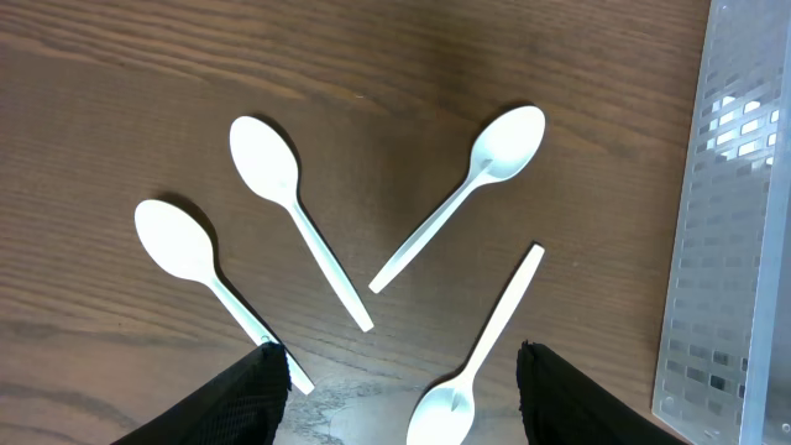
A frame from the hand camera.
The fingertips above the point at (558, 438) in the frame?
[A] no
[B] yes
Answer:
[B] yes
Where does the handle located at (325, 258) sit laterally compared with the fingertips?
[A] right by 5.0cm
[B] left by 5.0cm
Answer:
[B] left by 5.0cm
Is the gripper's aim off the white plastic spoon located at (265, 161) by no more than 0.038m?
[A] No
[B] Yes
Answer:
[A] No
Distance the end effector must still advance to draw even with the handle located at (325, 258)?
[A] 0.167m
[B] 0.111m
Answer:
[A] 0.167m
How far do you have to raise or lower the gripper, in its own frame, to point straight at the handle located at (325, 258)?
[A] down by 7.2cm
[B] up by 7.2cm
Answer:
[A] down by 7.2cm
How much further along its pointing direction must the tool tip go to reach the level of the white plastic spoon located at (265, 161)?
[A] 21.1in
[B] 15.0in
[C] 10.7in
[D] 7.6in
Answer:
[D] 7.6in
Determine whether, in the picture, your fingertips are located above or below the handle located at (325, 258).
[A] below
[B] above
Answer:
[A] below
